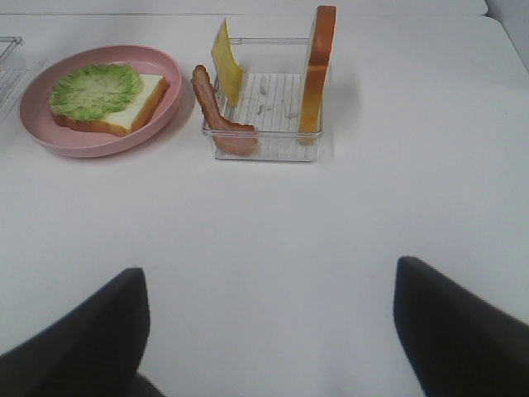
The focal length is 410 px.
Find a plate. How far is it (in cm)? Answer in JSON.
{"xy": [64, 141], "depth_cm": 50.7}
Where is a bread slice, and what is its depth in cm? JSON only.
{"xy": [322, 31], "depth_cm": 42.0}
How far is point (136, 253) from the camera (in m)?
0.41
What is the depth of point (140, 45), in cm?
59.6
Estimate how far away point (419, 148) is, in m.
0.48
